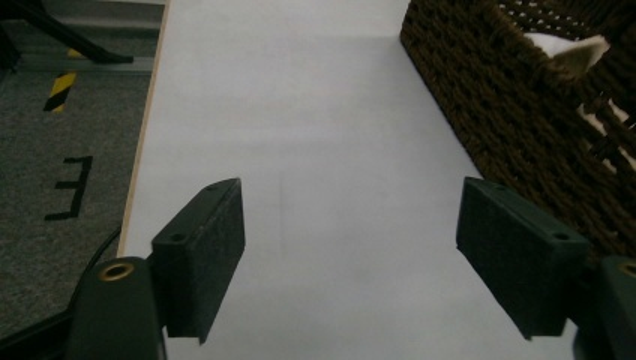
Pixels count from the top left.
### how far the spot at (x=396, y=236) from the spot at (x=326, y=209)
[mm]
41 millimeters.

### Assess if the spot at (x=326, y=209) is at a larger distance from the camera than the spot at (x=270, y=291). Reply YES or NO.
YES.

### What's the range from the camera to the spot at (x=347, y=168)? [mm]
199 millimeters.

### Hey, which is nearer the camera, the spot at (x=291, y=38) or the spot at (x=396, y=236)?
The spot at (x=396, y=236).

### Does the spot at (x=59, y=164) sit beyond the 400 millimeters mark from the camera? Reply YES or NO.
YES.

